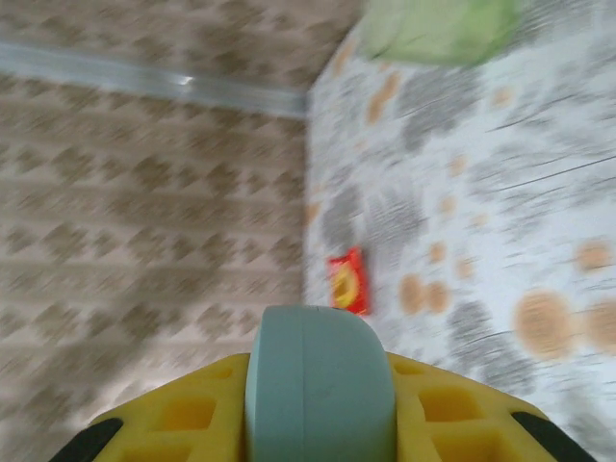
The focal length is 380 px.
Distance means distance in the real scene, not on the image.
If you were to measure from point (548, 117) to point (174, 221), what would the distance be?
2.122 feet

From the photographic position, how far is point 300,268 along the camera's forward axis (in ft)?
2.615

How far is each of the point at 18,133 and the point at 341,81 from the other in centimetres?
57.5

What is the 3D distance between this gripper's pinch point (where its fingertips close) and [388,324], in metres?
0.335

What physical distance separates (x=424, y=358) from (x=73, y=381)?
622mm

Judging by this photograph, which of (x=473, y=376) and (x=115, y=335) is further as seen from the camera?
(x=115, y=335)

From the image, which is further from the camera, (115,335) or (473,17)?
(115,335)

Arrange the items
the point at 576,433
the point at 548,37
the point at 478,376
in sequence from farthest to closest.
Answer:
the point at 478,376, the point at 548,37, the point at 576,433

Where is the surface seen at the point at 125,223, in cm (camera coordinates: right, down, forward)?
(-34.8, -1.3, 70.2)

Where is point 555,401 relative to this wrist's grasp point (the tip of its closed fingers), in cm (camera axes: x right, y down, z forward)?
(14.5, 6.6, 12.8)

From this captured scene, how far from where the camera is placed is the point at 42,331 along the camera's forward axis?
64.5 cm

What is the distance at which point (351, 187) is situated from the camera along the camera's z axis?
528mm

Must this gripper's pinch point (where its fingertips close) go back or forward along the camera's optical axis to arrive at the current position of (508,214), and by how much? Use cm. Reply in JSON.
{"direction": "forward", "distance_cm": 17.0}

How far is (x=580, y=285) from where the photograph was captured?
0.693 ft

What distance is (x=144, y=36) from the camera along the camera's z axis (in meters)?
0.625

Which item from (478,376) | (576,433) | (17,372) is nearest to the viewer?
(576,433)

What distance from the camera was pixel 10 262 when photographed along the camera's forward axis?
0.639 m

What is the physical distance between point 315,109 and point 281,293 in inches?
14.66

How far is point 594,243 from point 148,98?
0.761 meters

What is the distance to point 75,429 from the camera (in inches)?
25.43

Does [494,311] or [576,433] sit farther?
[494,311]

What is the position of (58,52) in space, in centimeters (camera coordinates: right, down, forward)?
(-45.5, -32.1, 66.9)

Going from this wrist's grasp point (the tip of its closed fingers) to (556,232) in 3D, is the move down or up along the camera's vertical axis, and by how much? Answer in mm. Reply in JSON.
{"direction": "up", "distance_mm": 35}

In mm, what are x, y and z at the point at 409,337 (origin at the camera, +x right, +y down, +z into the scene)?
(97, 105, 370)

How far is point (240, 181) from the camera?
0.777 meters

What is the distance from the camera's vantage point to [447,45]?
26.5 cm

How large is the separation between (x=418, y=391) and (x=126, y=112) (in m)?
0.794
